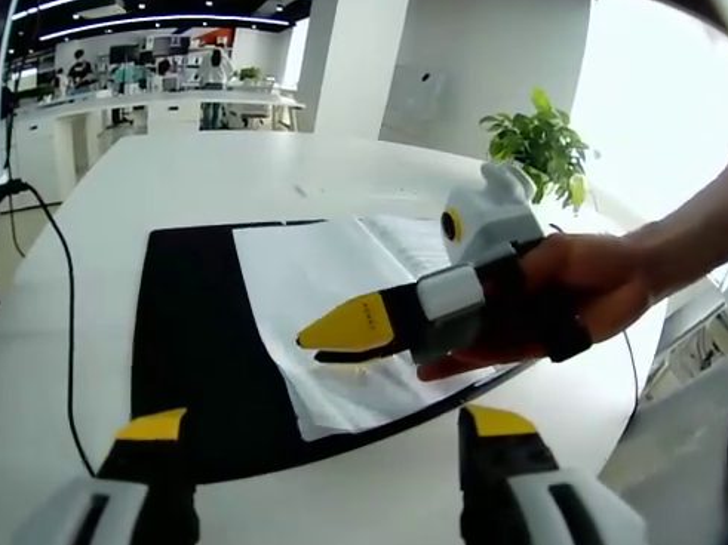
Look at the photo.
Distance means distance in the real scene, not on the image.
Checking: how far is the spot at (276, 225) from the spot at (349, 271)? Answer: About 136 mm
Is the gap between the camera and the spot at (476, 160) smaller than 3000 mm? (yes/no) Answer: Yes
between the spot at (233, 119) and the spot at (349, 271) which is further from camera Answer: The spot at (233, 119)
is the spot at (276, 225) more distant from the lens than the spot at (429, 224)
(yes/no) Answer: No
What distance separates the spot at (476, 160) from the spot at (429, 224)? Answer: About 1144 mm
